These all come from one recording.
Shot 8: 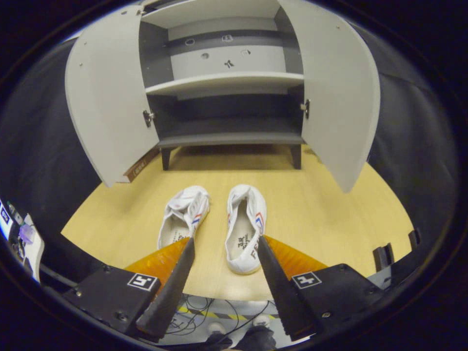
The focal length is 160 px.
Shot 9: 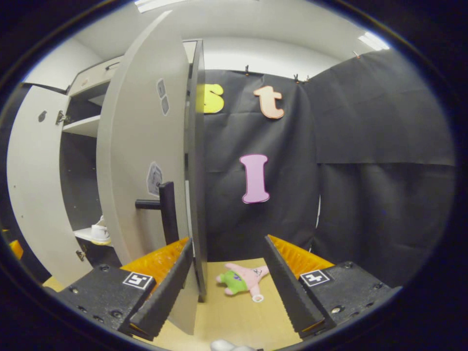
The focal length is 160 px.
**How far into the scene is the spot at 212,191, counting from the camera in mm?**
around 935 mm

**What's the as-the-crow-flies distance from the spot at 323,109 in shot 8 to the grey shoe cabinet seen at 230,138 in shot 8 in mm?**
around 277 mm

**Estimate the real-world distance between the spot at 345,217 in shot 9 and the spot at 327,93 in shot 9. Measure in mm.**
around 869 mm

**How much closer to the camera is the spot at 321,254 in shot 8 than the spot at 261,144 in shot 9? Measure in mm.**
699 mm

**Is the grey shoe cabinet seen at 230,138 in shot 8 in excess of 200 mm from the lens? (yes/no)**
yes

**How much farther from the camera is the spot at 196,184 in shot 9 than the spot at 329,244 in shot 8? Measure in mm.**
107 mm

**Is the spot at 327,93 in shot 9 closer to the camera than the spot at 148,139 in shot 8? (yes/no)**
no

